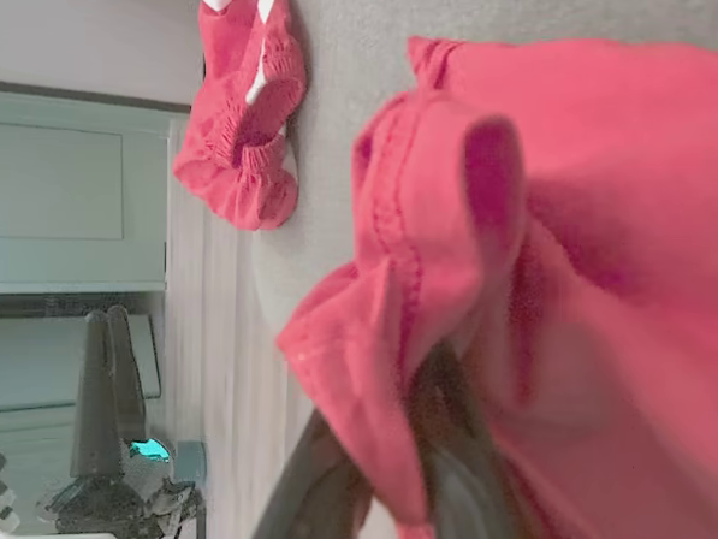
<question>I'd like the distance from the camera to pixel (x=313, y=69).</question>
<answer>0.38 metres</answer>
<question>What's the camera's distance to pixel (x=250, y=31)?</question>
<answer>0.45 metres</answer>
<question>Find the depth of pixel (x=85, y=219).</question>
<answer>2.32 metres</answer>
<question>What is the depth value of pixel (x=36, y=360)?</question>
<answer>2.52 metres</answer>
<question>How far back from the lens is pixel (x=110, y=55)?</question>
<answer>2.11 metres</answer>
<question>Find the distance between pixel (x=60, y=249) and the camera.</question>
<answer>2.30 metres</answer>
<question>Work out how far pixel (x=55, y=132) is from pixel (x=250, y=31).</question>
<answer>2.08 metres</answer>
